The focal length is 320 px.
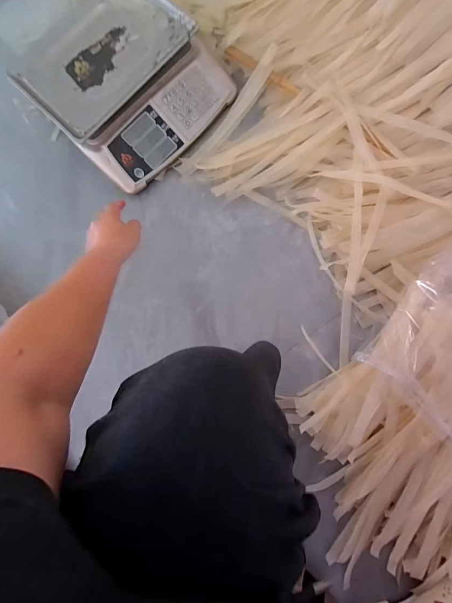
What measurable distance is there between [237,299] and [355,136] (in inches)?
15.59

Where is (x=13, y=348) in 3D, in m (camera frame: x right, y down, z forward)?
(-0.168, 0.037, 0.285)

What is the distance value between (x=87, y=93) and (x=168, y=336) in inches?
20.07

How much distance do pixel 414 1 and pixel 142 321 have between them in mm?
797

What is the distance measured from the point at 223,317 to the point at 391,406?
35.7 centimetres

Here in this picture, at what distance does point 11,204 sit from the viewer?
80.1 cm

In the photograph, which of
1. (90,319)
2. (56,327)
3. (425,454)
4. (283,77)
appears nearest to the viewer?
(56,327)

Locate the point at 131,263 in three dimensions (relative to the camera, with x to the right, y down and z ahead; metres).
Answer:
(-0.195, -0.086, 0.714)

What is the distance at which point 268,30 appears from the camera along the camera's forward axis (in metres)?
0.69

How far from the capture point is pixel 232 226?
70.2cm

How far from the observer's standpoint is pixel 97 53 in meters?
0.67

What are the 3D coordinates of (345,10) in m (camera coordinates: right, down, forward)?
(0.250, -0.604, 0.610)

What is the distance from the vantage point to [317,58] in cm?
64.7

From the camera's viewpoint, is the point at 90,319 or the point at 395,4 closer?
the point at 90,319

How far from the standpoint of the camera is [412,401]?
0.51 metres

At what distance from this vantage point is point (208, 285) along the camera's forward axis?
2.299 ft

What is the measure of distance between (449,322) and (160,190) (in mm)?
629

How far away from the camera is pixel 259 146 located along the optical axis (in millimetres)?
678

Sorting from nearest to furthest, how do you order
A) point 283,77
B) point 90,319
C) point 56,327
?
1. point 56,327
2. point 90,319
3. point 283,77

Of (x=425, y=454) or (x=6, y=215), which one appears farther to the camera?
(x=6, y=215)

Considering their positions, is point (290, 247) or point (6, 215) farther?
point (6, 215)

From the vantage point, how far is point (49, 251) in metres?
0.78

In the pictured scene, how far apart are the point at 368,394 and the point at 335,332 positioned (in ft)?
0.43
